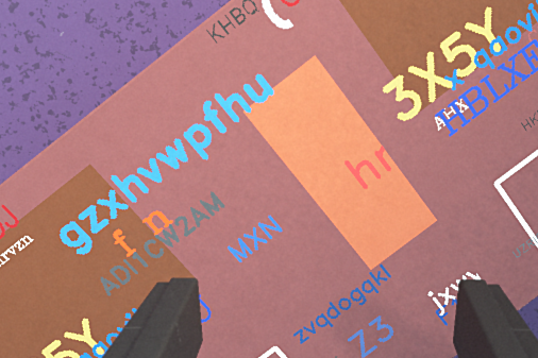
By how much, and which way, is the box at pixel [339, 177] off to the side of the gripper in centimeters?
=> right: 0.3 cm
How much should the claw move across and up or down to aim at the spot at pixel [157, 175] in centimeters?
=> left: 5.2 cm, up: 2.0 cm
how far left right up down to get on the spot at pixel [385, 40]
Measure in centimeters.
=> right: 1.7 cm, up: 6.0 cm
